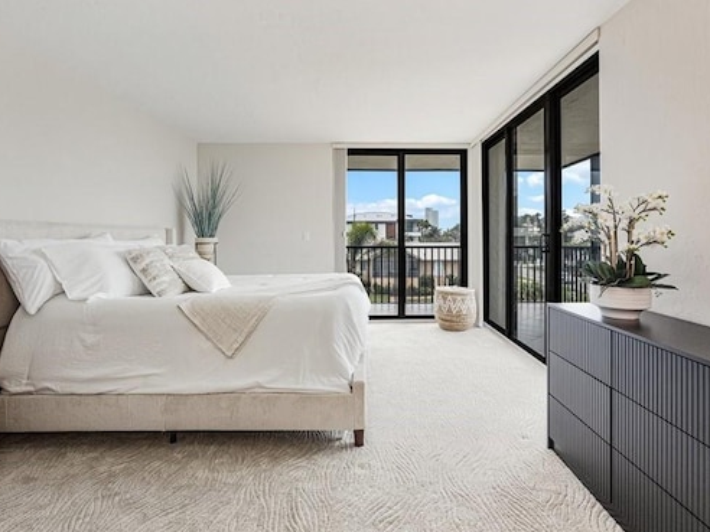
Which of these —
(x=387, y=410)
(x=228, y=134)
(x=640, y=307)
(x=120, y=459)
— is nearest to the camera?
(x=640, y=307)

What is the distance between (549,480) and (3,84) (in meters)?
3.59

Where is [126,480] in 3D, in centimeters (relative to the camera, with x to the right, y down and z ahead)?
(-102, 96, 212)

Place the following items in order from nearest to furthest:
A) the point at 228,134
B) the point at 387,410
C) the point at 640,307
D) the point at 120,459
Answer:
1. the point at 640,307
2. the point at 120,459
3. the point at 387,410
4. the point at 228,134

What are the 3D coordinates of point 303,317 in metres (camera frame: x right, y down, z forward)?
(-0.26, 0.26, 2.37)

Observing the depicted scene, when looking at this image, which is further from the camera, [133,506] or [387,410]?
[387,410]

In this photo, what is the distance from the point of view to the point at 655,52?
85.9 inches

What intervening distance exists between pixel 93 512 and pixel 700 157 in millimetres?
2865

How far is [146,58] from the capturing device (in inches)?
125

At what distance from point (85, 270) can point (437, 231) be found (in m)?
4.38

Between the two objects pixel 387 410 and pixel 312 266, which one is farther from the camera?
pixel 312 266

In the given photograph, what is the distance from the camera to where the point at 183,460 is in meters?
2.30

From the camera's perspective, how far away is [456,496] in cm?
193

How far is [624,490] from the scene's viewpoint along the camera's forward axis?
5.49 ft

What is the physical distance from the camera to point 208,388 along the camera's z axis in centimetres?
237

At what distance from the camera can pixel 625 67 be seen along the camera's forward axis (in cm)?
243

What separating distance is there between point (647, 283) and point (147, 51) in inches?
124

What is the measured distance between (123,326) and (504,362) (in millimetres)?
2995

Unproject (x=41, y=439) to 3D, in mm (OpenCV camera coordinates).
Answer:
(-1687, 931, 2576)

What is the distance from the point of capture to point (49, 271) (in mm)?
2553

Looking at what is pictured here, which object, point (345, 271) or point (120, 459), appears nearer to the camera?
point (120, 459)

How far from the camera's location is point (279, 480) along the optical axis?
2.09 meters

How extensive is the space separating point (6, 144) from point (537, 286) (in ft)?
13.4
